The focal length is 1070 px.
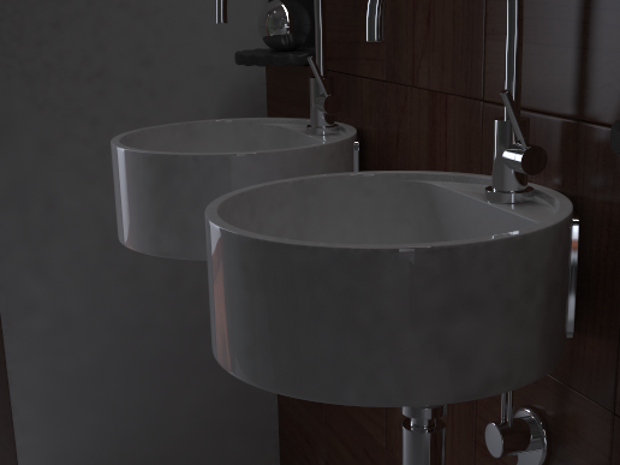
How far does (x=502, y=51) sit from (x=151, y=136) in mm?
770

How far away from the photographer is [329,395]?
1.08 m

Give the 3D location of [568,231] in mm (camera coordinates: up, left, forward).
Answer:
(0, -275, 1157)

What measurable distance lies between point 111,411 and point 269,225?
1114 millimetres

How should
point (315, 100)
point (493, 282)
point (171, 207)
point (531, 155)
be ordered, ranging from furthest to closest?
point (315, 100), point (171, 207), point (531, 155), point (493, 282)

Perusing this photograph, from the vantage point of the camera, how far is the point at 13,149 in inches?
84.6

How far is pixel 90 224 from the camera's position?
224 cm

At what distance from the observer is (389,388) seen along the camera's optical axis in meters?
1.07

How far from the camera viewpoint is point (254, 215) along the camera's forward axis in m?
1.35

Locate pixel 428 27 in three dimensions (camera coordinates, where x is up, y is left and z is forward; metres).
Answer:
(0.29, -0.17, 1.55)

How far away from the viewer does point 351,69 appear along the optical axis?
1.84 m

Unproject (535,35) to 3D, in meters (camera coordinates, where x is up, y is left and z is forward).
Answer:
(0.23, -0.26, 1.29)

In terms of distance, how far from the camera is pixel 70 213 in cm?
221

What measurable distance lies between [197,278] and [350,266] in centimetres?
133

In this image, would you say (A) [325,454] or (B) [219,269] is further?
(A) [325,454]

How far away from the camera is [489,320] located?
1.07 m

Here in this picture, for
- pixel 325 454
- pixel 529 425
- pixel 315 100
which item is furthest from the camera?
pixel 325 454

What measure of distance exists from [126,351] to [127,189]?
706 millimetres

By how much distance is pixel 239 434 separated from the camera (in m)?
2.46

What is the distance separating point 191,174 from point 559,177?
1.94 ft

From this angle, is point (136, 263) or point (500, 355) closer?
point (500, 355)

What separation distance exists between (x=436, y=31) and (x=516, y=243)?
545 millimetres

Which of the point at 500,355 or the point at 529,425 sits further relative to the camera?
the point at 529,425
